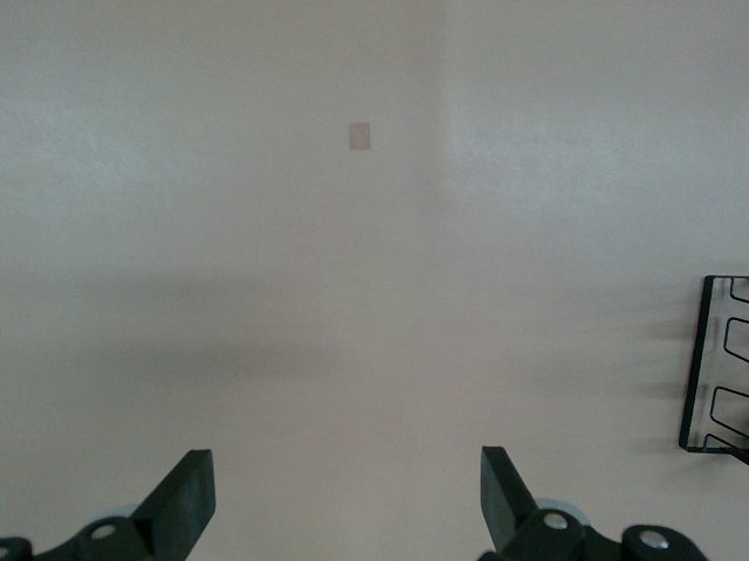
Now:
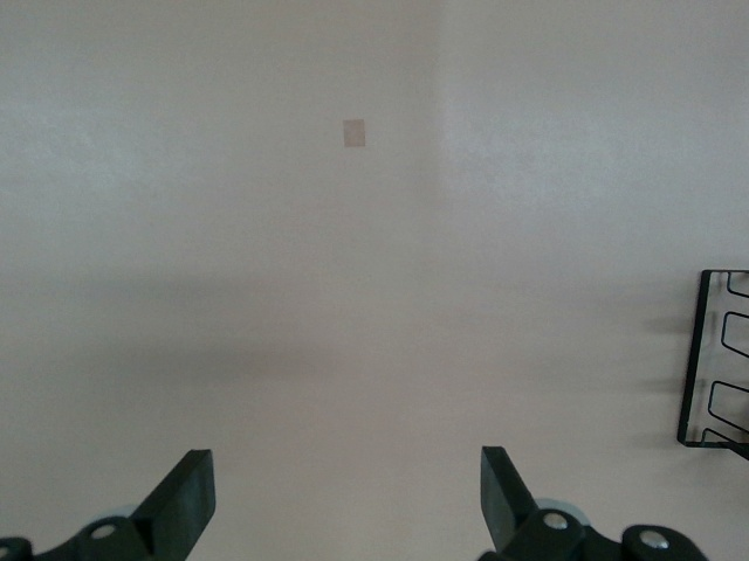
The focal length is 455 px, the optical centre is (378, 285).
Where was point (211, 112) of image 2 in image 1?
[217, 114]
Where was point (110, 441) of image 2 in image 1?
[112, 441]
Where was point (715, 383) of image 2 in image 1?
[717, 389]
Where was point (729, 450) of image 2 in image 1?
[731, 456]
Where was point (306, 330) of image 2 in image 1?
[309, 332]
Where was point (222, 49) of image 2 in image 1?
[229, 51]
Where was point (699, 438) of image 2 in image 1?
[701, 444]
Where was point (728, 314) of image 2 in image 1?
[731, 320]
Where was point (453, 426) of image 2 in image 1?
[455, 429]
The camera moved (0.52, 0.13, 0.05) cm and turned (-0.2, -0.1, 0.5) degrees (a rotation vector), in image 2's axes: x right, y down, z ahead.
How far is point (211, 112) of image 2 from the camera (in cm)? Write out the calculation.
Same point in image 1: (217, 114)
Lens distortion: small
Corrected for the turn = (217, 114) rotated by (0.2, 0.1, -0.5) degrees = (216, 114)
Parallax in x = 216 − 211 = 5 px, too small to triangulate
Depth by eye ≈ 49.7 cm
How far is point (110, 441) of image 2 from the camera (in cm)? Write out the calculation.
Same point in image 1: (112, 441)
Lens distortion: small
Corrected for the turn = (112, 441) rotated by (0.2, 0.1, -0.5) degrees = (115, 441)
Parallax in x = 115 − 110 = 5 px, too small to triangulate
Depth by eye ≈ 55.3 cm
